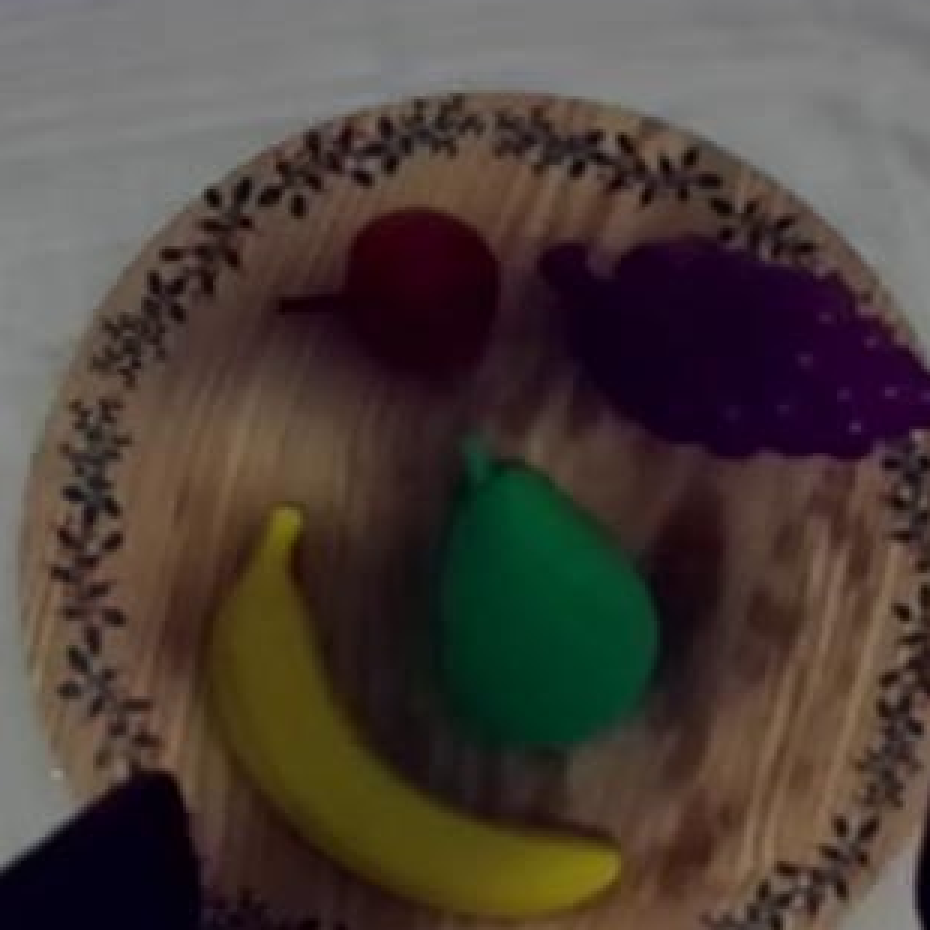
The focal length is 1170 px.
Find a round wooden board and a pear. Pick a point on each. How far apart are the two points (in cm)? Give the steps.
Round wooden board: pixel (226, 418), depth ~ 33.8 cm
Pear: pixel (547, 610), depth ~ 30.9 cm
Difference across the image ~ 11.3 cm
Depth difference = 33.8 - 30.9 = 2.9 cm
Distance = sqrt(difference across the image**2 + depth difference**2) = sqrt(11.3**2 + 2.9**2) = 11.7 cm
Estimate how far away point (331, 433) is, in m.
0.347
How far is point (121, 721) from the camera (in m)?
0.322
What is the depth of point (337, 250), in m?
0.347
